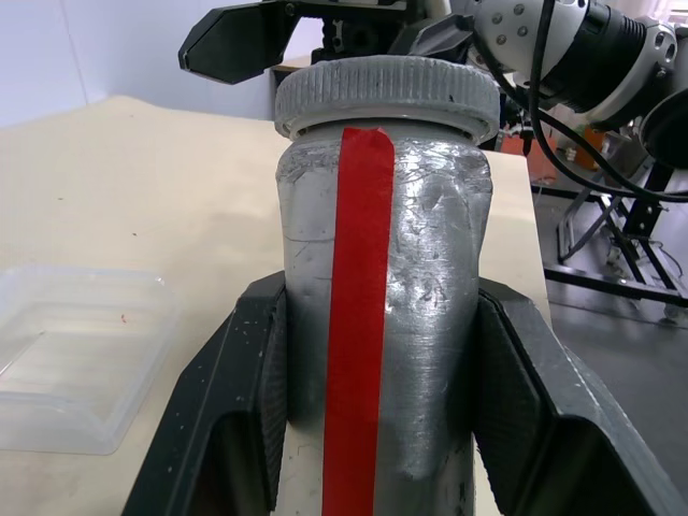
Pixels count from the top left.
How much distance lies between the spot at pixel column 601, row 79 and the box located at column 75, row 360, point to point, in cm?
35
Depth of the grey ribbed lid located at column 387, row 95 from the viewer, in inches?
3
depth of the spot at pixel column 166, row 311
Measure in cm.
29
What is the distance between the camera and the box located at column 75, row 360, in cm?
25
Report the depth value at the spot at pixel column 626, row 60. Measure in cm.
24
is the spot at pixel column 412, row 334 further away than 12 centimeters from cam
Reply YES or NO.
NO
